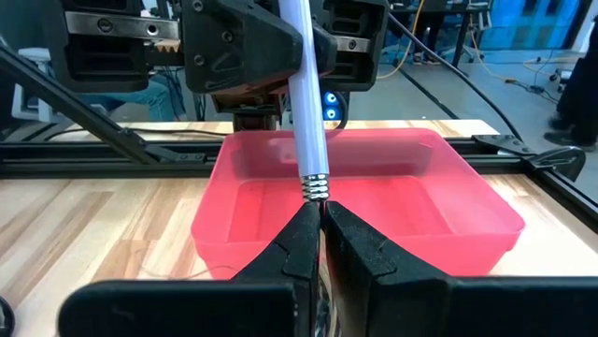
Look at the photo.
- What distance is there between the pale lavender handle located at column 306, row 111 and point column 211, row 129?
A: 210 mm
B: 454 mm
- B
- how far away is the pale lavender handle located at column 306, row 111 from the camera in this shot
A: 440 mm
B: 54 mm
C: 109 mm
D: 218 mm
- C
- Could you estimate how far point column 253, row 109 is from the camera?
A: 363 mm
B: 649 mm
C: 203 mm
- A
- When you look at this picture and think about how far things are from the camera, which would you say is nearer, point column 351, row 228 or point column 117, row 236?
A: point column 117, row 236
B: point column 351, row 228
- B
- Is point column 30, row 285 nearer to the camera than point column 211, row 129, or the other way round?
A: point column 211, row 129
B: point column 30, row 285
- B
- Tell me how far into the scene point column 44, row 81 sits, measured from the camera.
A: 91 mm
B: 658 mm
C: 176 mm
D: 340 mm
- D
